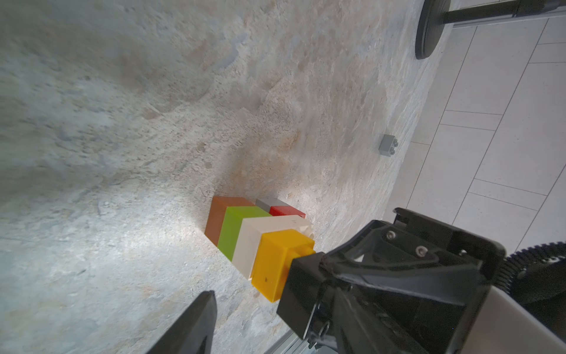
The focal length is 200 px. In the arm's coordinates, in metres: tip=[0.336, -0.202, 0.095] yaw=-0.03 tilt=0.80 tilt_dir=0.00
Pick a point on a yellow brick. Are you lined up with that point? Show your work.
Yellow brick: at (286, 245)
Going straight down, the gripper lands at: (196, 224)
Gap right in the picture: about 0.019 m
Gap up in the picture: about 0.012 m (measured parallel to the ground, though from here the point appears below the landing spot)
Picture right, in the arm's axes = (cos(yaw), sin(yaw)) = (cos(-0.03), sin(-0.03)) = (1.000, -0.030)
Picture up, in the arm's axes = (-sin(yaw), cos(yaw)) = (0.030, 1.000)
Move = gap right * picture right + gap up * picture up = 0.019 * (1.000, -0.030) + 0.012 * (0.030, 1.000) = (0.019, 0.011) m
New position = tip + move = (0.336, -0.202) + (0.019, 0.011) = (0.355, -0.191) m
Length of the move = sqrt(0.019^2 + 0.011^2) = 0.022 m
Lined up (within 0.02 m)? 0.022 >= 0.02, so no
